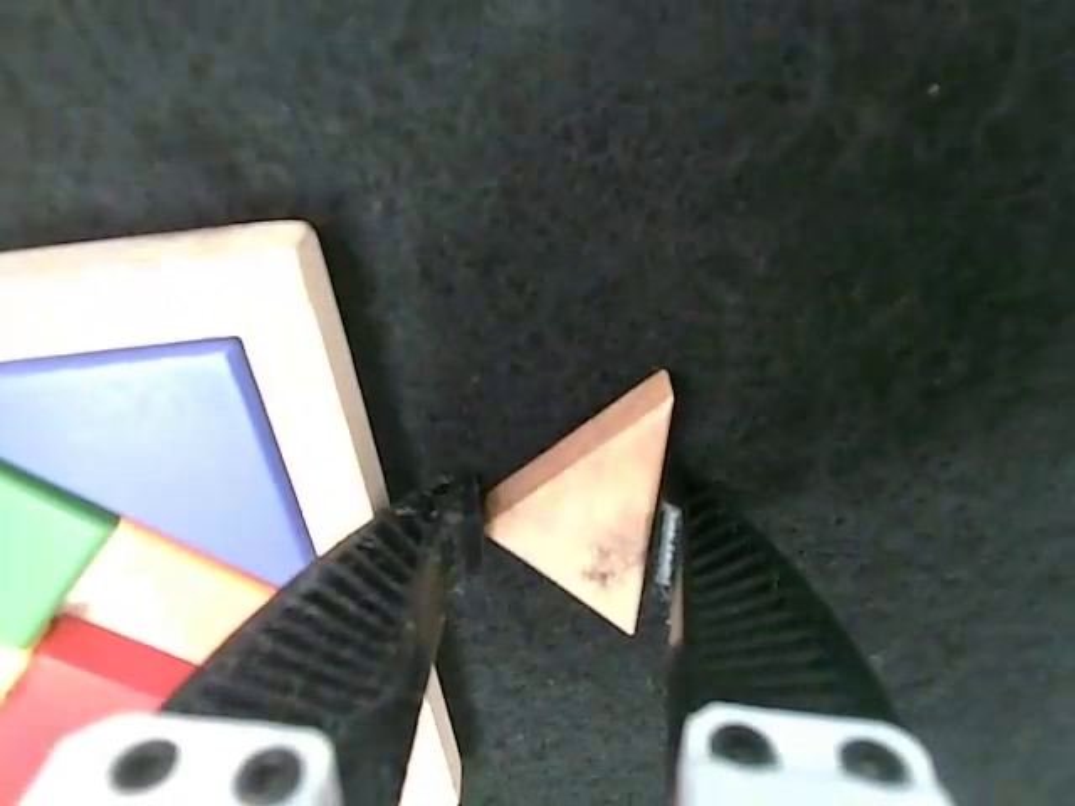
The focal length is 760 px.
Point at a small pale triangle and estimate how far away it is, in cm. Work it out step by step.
Position in the image: (588, 496)
Endpoints: (509, 476), (657, 504)
Size in the image = √((657 − 509)² + (504 − 476)²) = 151 px
Real size ≈ 2.2 cm
Distance = focal length × real size ÷ size in the image = 760 × 2.2 ÷ 151 = 11.1 cm
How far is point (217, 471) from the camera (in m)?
0.101
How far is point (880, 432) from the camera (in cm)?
11.1
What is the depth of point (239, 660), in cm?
8.7
